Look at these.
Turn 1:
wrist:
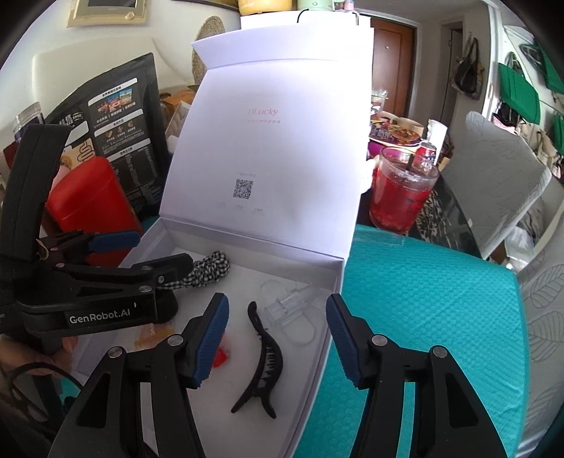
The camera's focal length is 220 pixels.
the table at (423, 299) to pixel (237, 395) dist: 0.221 m.
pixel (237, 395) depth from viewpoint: 0.155 m.
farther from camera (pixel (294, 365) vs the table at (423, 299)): The table at (423, 299).
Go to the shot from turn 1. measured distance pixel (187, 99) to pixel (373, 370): 0.521 m.
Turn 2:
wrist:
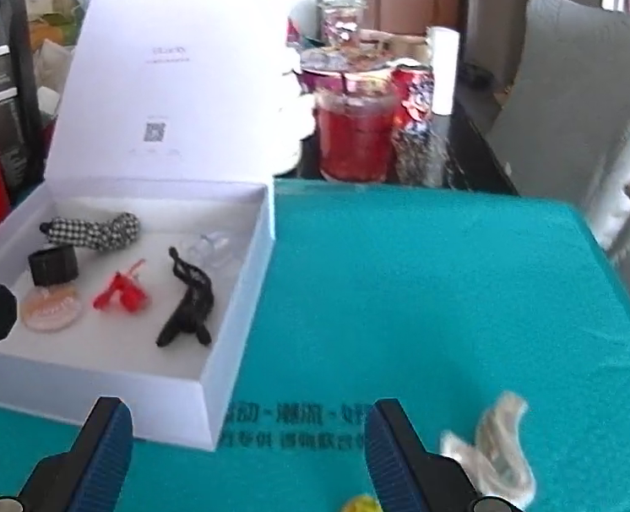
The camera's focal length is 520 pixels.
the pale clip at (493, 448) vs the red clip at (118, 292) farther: The red clip.
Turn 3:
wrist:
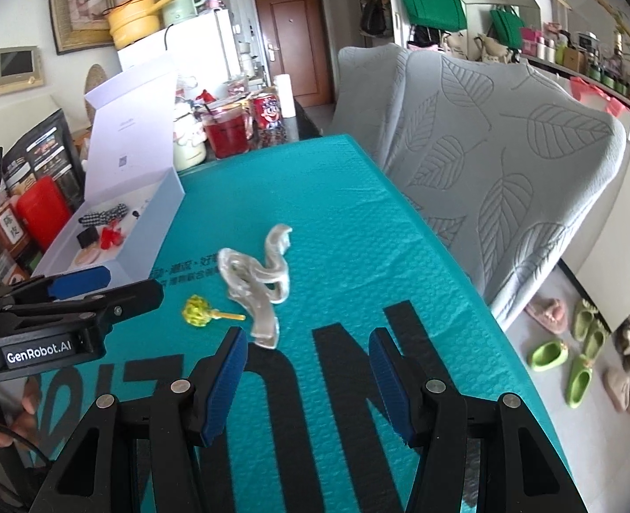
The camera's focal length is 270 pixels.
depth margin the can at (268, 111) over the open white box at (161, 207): 0.278 m.
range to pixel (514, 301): 0.300 m.
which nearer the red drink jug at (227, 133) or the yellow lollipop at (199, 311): The yellow lollipop.
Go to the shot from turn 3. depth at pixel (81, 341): 0.075 m.
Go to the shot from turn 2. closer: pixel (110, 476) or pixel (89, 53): Pixel (110, 476).
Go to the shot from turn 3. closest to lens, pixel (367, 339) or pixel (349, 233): Pixel (367, 339).
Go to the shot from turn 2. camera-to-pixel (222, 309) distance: 0.381 m.
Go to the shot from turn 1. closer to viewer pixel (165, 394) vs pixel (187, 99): Pixel (165, 394).
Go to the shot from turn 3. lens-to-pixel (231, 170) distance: 0.443 m.
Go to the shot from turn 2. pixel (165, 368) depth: 0.336 m.
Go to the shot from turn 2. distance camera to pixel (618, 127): 0.679 m.
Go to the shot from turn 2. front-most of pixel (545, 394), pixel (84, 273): Pixel (545, 394).
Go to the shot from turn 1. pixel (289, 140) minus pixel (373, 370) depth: 0.134 m.
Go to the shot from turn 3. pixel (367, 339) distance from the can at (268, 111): 0.617 m.
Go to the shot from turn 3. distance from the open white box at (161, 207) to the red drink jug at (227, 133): 0.224 m.
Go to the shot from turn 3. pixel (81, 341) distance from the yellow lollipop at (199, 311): 0.139 m.
